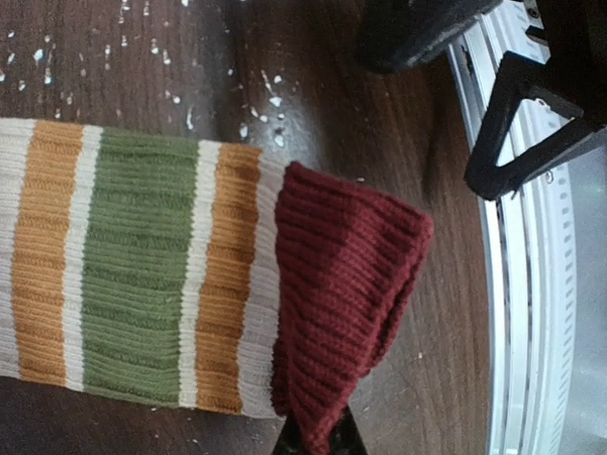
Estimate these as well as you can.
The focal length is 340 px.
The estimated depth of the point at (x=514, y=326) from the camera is 0.178 m.
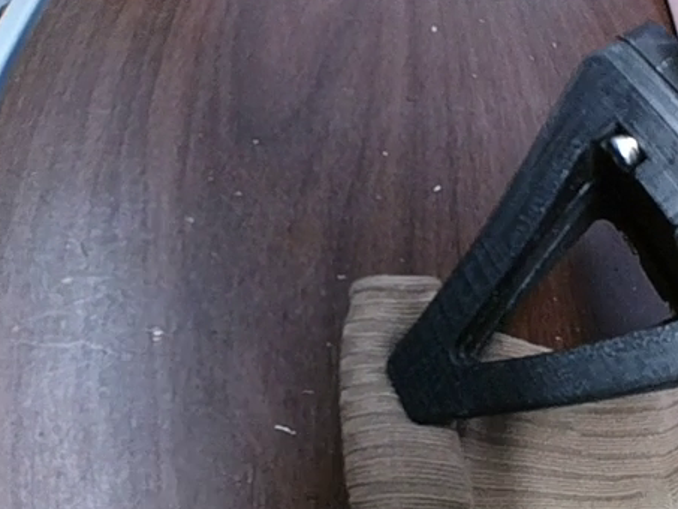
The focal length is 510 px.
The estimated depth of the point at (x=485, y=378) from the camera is 0.089 m.
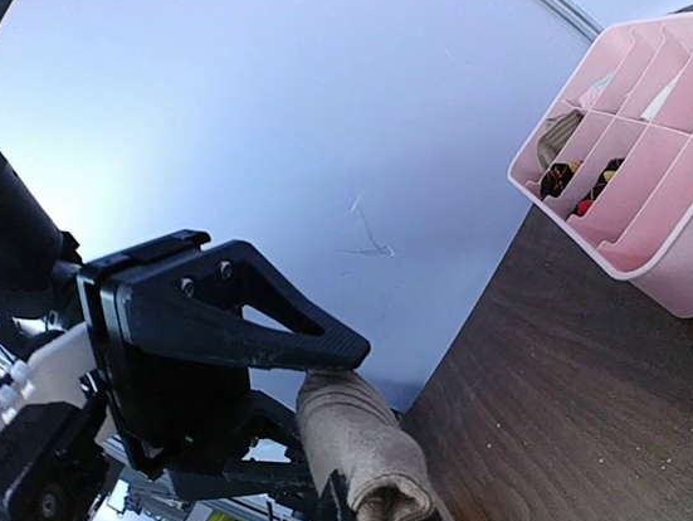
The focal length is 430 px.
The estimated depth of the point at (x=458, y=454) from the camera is 0.415 m.
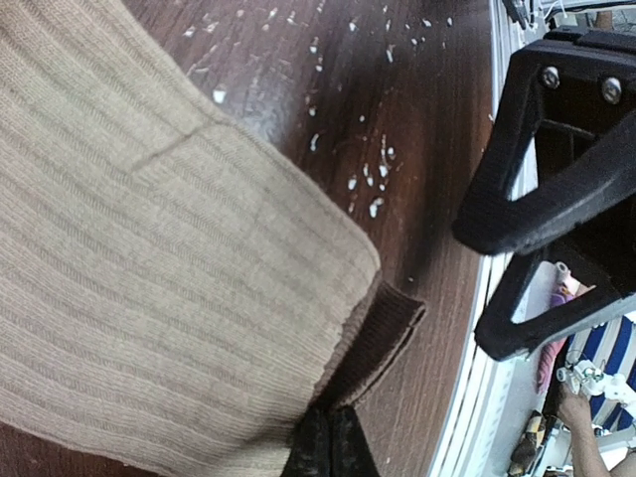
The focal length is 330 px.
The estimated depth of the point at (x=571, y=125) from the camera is 0.085 m.
